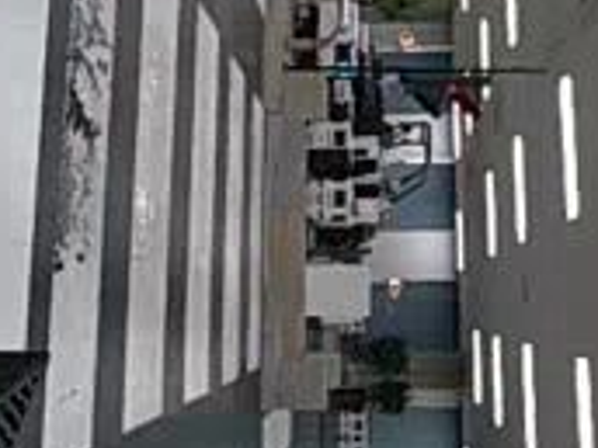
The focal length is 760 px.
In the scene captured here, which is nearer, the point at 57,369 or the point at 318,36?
the point at 57,369

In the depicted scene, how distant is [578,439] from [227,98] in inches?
163.86

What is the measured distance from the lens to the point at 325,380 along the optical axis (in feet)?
22.511

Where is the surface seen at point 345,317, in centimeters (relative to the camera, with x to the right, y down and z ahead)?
(55.1, 108.2, 896.5)

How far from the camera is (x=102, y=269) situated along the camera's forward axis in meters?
2.873

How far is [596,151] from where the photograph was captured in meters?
5.693

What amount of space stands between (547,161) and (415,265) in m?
3.505

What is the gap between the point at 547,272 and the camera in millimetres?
7527

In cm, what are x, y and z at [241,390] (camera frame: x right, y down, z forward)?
(-41.1, 119.0, 556.7)

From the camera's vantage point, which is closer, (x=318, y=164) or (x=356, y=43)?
(x=356, y=43)

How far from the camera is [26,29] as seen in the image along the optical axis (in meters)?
0.632

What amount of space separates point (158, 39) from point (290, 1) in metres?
4.128

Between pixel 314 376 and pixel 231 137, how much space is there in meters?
2.577

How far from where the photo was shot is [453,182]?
11.032m

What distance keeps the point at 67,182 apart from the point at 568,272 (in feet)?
17.175

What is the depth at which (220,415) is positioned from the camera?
16.204 ft

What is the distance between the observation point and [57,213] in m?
2.465

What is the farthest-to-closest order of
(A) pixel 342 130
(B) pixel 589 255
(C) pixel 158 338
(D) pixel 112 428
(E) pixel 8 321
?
(A) pixel 342 130 → (B) pixel 589 255 → (C) pixel 158 338 → (D) pixel 112 428 → (E) pixel 8 321

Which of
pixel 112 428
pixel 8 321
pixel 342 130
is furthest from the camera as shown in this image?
pixel 342 130

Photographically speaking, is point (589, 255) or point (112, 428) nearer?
point (112, 428)

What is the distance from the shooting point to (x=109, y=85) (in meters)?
2.891

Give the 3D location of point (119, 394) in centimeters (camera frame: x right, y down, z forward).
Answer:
(-70.8, 66.9, 307.0)

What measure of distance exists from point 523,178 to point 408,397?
13.438ft
